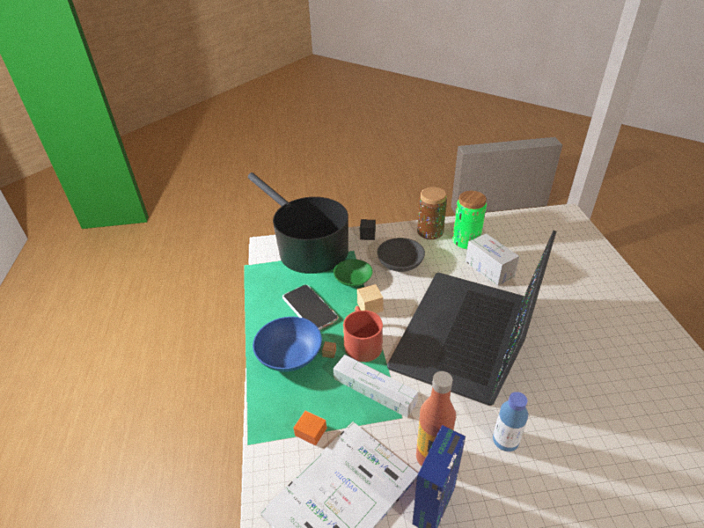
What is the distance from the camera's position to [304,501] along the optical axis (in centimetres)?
86.8

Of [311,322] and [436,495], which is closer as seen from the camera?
[436,495]

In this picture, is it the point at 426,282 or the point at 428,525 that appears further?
the point at 426,282

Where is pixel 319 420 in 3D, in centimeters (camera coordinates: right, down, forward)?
(-6.2, 29.9, 96.6)

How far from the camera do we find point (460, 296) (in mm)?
1237

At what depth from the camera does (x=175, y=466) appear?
1626 millimetres

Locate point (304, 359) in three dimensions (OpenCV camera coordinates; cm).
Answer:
(-10.6, 21.0, 111.1)

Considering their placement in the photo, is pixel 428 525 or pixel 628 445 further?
pixel 628 445

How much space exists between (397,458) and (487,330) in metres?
0.38

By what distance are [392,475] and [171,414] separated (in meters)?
1.14

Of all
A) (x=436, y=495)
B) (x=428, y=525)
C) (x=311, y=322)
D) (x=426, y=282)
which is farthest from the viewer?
(x=426, y=282)

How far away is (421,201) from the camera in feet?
4.51

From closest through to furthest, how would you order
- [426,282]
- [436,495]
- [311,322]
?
1. [436,495]
2. [311,322]
3. [426,282]

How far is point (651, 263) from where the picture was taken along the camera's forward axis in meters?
2.31

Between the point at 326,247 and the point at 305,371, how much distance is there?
1.115 ft

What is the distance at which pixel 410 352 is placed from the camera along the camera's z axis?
3.633 feet

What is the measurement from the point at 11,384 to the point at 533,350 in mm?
1873

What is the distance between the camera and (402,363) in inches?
42.74

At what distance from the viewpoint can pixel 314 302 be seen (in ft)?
4.08

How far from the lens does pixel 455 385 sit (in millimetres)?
1036

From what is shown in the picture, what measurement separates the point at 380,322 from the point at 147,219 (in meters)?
2.00

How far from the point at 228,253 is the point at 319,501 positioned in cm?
175.1

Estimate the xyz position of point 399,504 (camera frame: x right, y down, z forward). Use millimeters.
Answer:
(81, 414, 868)
